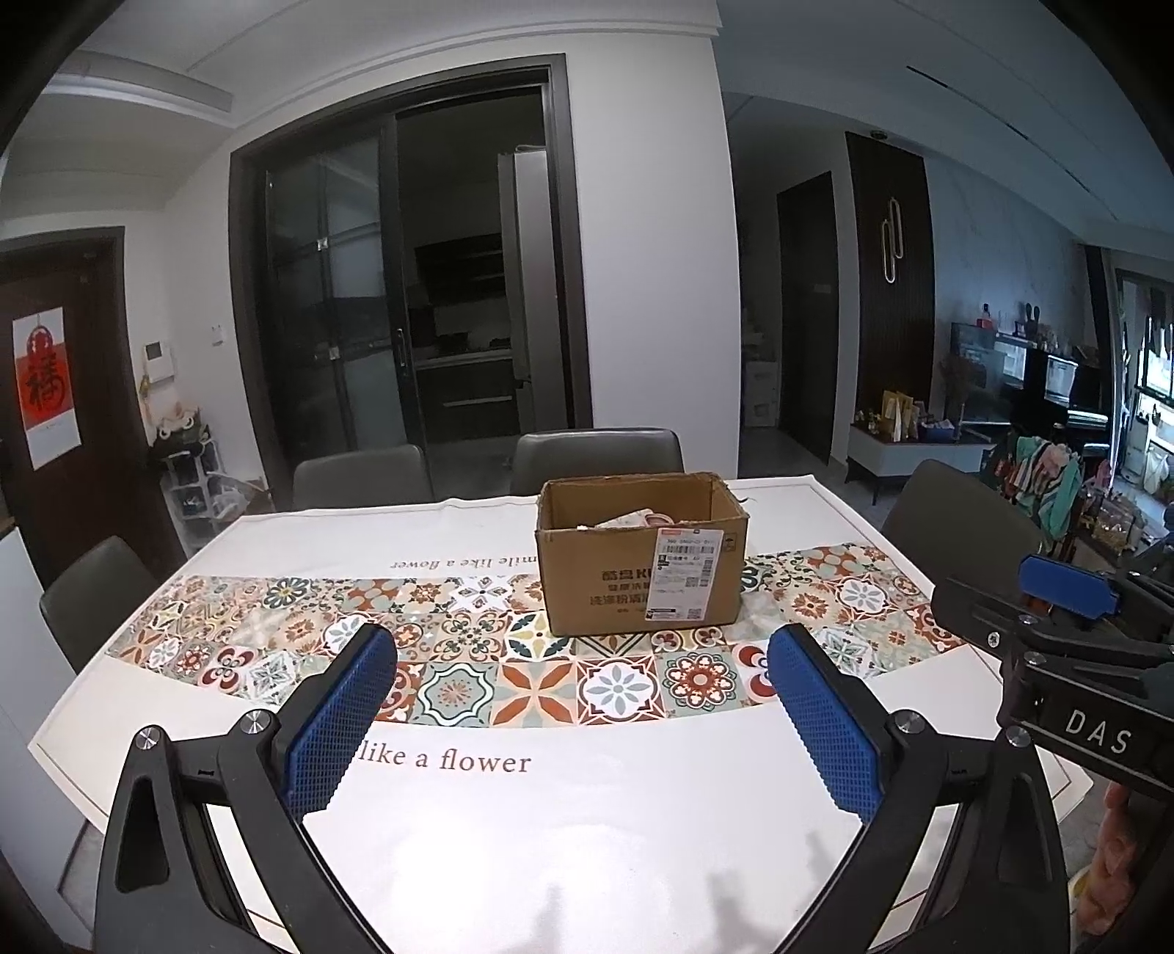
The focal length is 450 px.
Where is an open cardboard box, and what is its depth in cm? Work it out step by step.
Pixel: (639, 558)
Endpoints: (538, 560), (746, 543)
Size in pixels = √((746 − 538)² + (560 − 543)²) = 209 px
Physical size ≈ 23.1 cm
Depth = focal length × physical size ÷ size in pixels = 450 × 23.1 ÷ 209 = 49.7 cm
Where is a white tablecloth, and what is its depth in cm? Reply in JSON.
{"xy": [514, 808], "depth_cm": 32.5}
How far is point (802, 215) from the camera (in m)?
2.57
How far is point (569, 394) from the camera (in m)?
1.73
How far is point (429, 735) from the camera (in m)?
0.40
